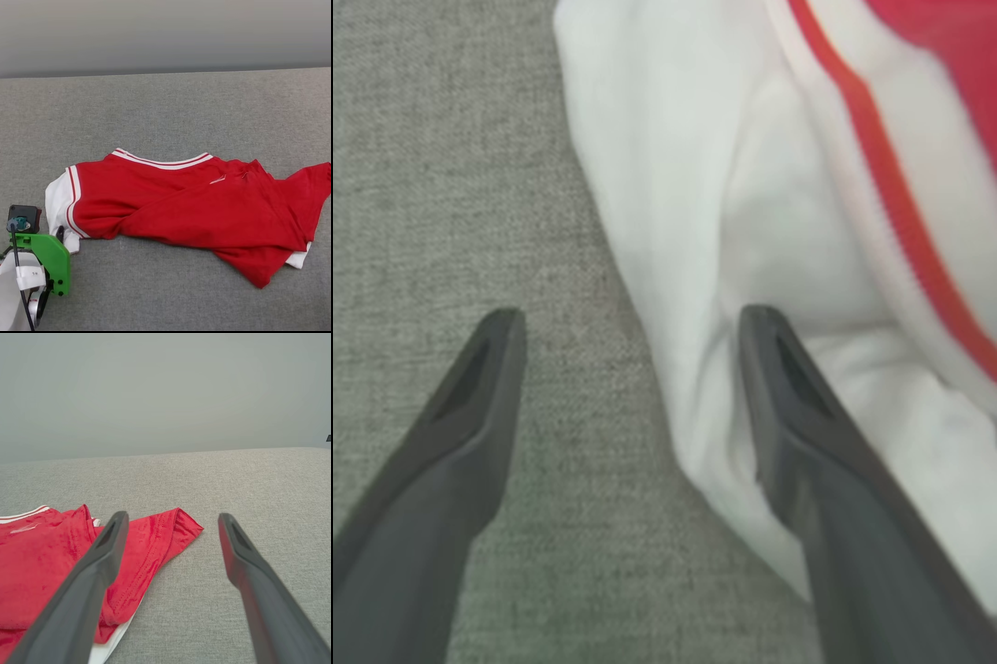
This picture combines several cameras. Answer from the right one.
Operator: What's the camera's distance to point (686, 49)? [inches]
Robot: 4.1 in
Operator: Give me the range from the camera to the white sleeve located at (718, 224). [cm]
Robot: 9.7 cm
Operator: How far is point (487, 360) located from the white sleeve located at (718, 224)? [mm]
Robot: 38 mm
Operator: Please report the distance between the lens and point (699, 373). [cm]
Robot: 9.8 cm
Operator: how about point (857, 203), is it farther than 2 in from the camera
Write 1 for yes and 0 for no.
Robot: 1
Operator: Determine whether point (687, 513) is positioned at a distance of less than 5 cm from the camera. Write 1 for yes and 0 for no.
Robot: 0
